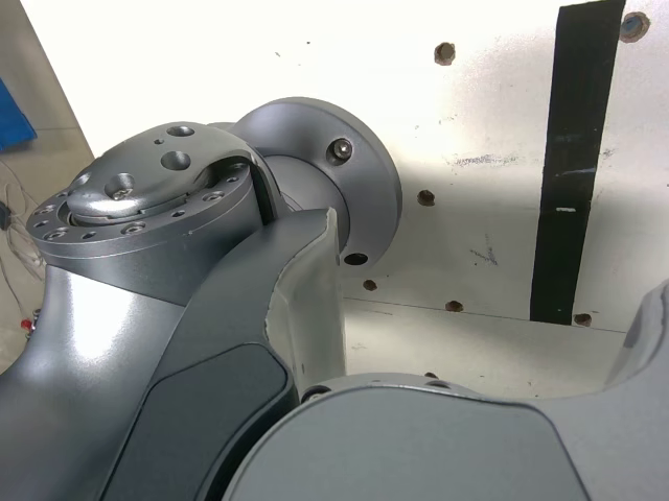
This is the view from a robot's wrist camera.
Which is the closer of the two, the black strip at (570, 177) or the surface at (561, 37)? The surface at (561, 37)
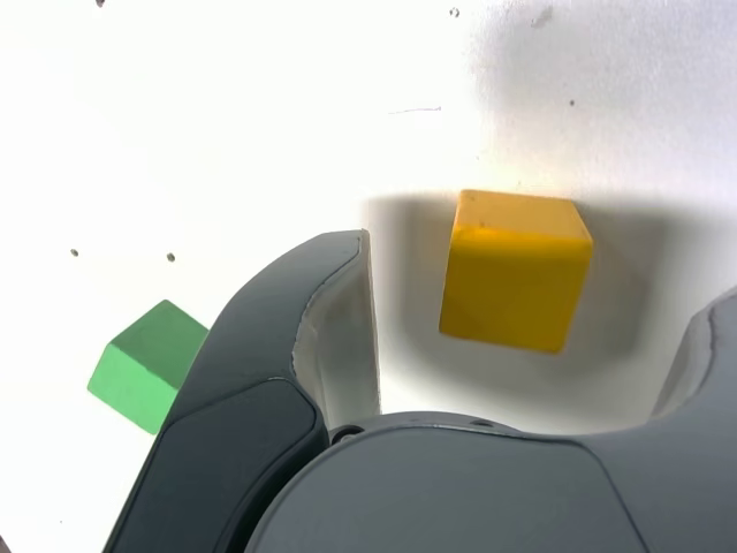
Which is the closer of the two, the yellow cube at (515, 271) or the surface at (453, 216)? The yellow cube at (515, 271)
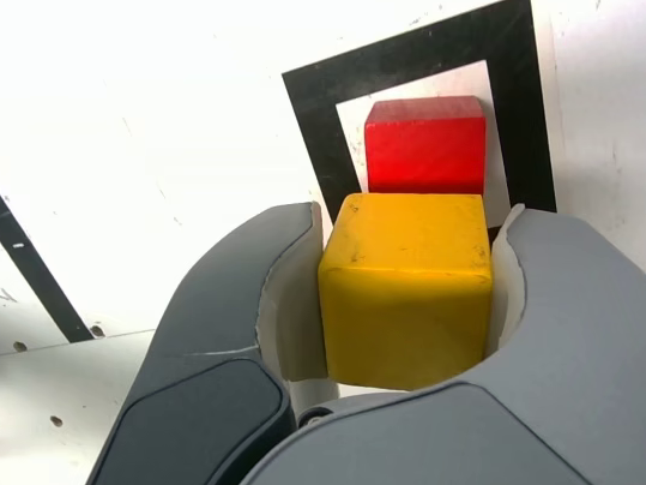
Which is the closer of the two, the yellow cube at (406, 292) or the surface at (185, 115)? The yellow cube at (406, 292)
